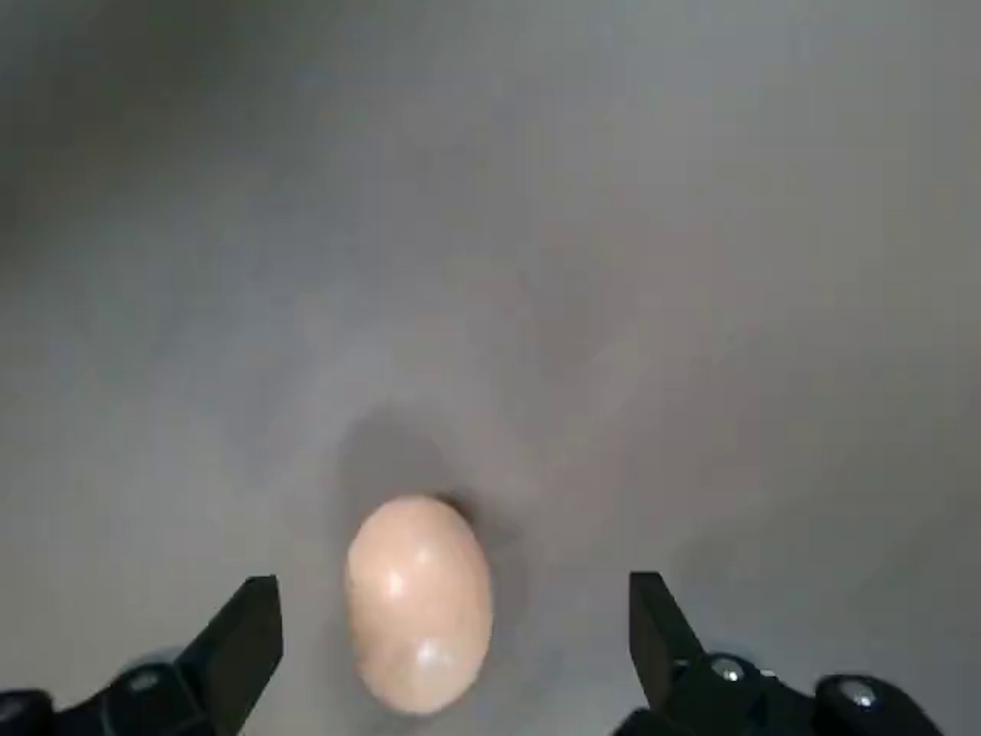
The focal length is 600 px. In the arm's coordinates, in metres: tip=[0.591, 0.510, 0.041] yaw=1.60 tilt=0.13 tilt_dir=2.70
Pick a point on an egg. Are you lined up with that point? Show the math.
Egg: pixel (420, 598)
Spot straight below the gripper: (459, 575)
Gap right in the image: about -0.010 m
Gap up in the image: about -0.005 m
Image right, in the arm's axes = (cos(yaw), sin(yaw)) = (cos(1.60), sin(1.60)) = (-0.029, 1.000)
Image up, in the arm's axes = (-sin(yaw), cos(yaw)) = (-1.000, -0.029)
Move = gap right * image right + gap up * image up = -0.010 * (-0.029, 1.000) + (-0.005) * (-1.000, -0.029) = (0.005, -0.010) m
Target = tip + move = (0.591, 0.510) + (0.005, -0.010) = (0.596, 0.500) m
Distance to move = sqrt(0.005^2 + (-0.010)^2) = 0.011 m
Lined up (within 0.02 m)? 0.011 < 0.02, so yes
